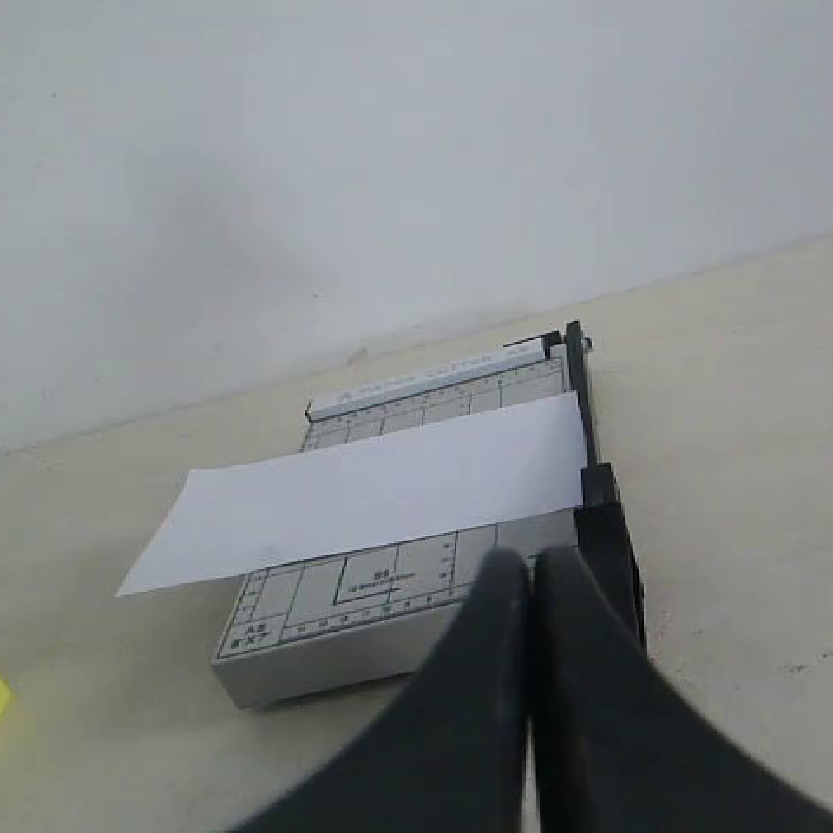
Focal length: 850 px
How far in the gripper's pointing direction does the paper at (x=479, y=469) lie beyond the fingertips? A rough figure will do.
0.31 m.
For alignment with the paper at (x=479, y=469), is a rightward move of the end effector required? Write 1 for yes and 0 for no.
0
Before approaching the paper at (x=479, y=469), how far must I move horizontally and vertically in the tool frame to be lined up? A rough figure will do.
Left 0.02 m and down 0.13 m.
